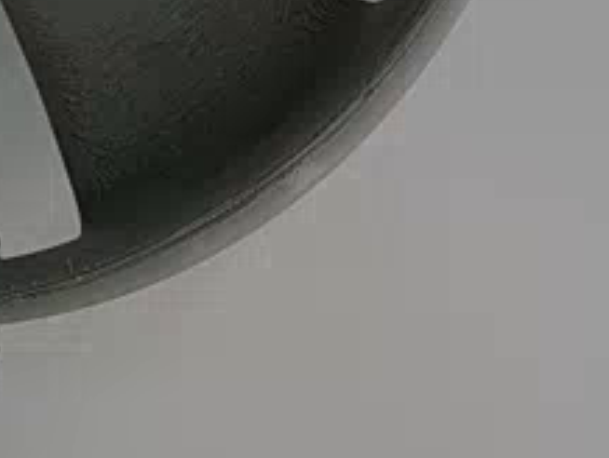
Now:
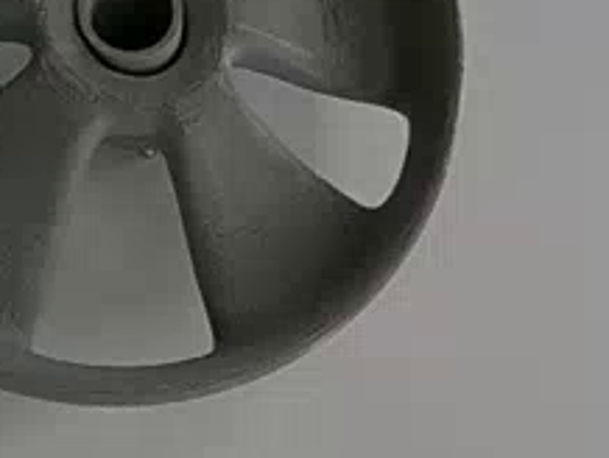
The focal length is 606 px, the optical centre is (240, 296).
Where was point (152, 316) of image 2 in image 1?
[22, 207]
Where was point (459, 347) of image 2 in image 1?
[441, 299]
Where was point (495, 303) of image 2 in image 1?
[502, 244]
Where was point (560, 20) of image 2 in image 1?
out of view
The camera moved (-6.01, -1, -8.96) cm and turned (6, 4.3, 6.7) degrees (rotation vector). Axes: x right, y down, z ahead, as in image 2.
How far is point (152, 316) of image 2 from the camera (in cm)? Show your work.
Same point in image 1: (22, 207)
Lens distortion: small
Without the rotation = (22, 207) rotated by (-6, -4.3, -6.7) degrees = (-34, 298)
Shift in x = -34 − 152 = -186 px
Pixels from centre = -34 − 240 = -274 px
Depth = (focal length × move right − pixels from centre × move ahead) ÷ shift = (606 × (-6.01) − (-274) × (-8.96)) ÷ (-186) = (-3642.06 − 2455.04) ÷ (-186) = -6097.1 ÷ (-186) = 32.8 cm
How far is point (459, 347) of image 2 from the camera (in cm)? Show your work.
Same point in image 1: (441, 299)
Lens distortion: small
Without the rotation = (441, 299) rotated by (-6, -4.3, -6.7) degrees = (395, 341)
Shift in x = 395 − 459 = -64 px
Pixels from centre = 395 − 240 = 155 px
Depth = (focal length × move right − pixels from centre × move ahead) ÷ shift = (606 × (-6.01) − 155 × (-8.96)) ÷ (-64) = (-3642.06 − (-1388.8)) ÷ (-64) = -2253.26 ÷ (-64) = 35.2 cm
